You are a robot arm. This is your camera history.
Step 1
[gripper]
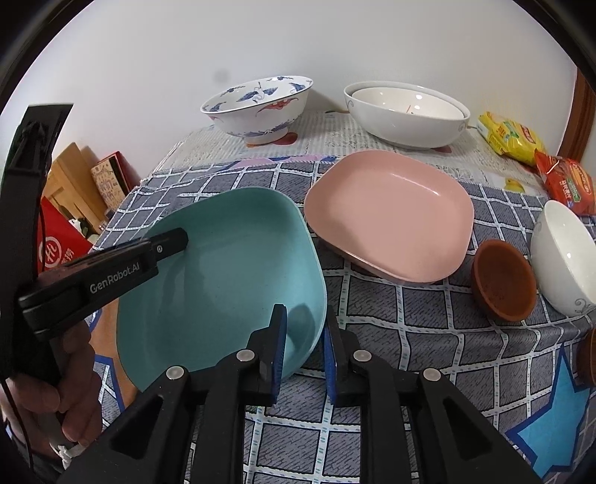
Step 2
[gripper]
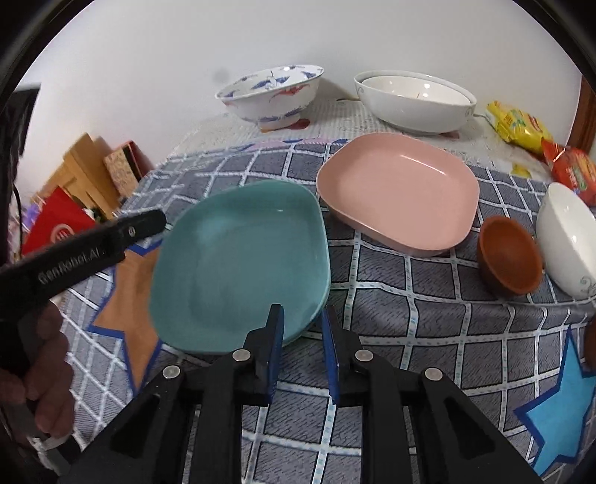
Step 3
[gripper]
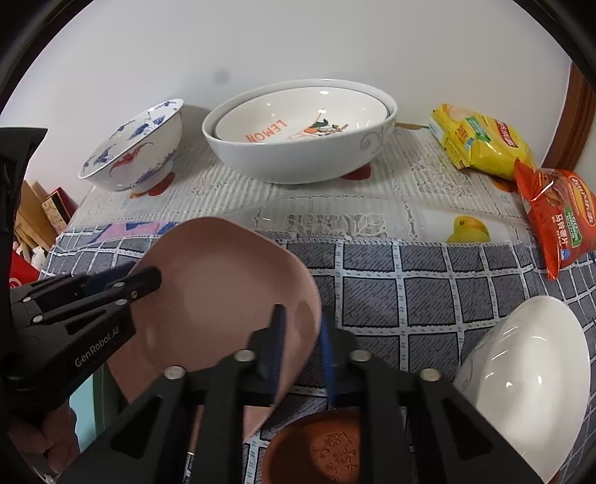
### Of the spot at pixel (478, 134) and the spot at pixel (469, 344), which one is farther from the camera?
The spot at pixel (478, 134).

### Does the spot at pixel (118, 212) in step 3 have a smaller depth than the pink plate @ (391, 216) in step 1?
No.

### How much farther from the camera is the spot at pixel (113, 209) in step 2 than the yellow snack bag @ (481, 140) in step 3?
43.3 centimetres.

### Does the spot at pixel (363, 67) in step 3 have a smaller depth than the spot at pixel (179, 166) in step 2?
Yes.

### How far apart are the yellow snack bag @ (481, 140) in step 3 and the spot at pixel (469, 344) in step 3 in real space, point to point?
About 21.3 centimetres.

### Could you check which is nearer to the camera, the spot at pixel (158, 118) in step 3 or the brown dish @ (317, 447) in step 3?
The brown dish @ (317, 447) in step 3.

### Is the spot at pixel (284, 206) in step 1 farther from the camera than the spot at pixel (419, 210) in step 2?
No.

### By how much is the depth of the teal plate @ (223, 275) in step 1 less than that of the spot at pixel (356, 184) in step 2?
4.4 centimetres.

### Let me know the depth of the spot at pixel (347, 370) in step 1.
About 7.2 centimetres.

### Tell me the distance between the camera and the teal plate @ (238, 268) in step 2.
About 17.6 centimetres.

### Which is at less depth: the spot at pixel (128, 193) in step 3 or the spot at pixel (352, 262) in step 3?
The spot at pixel (352, 262) in step 3.

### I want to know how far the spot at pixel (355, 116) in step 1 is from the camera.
About 27.3 centimetres.

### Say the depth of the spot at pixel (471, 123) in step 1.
About 32.5 centimetres.

